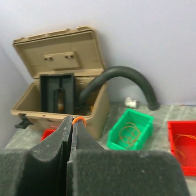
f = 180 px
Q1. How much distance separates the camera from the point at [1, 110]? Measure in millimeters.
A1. about 916mm

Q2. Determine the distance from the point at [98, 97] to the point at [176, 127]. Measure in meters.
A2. about 0.310m

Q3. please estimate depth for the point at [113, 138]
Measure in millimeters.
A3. about 739mm

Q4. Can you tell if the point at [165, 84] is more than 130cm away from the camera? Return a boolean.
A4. false

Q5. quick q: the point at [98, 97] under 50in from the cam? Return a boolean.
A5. true

